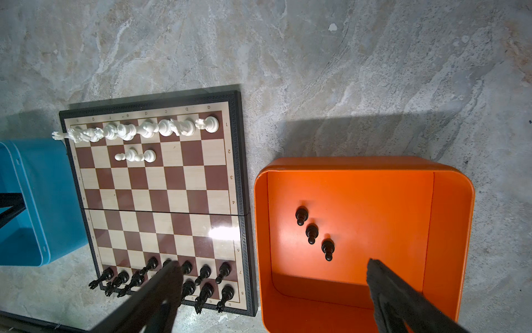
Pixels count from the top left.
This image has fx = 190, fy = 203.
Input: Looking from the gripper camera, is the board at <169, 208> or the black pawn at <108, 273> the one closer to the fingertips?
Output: The board
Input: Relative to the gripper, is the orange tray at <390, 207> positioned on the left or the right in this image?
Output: Right
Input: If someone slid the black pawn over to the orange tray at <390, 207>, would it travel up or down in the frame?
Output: Up
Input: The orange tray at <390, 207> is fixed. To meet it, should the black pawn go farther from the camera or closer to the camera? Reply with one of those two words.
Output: Closer
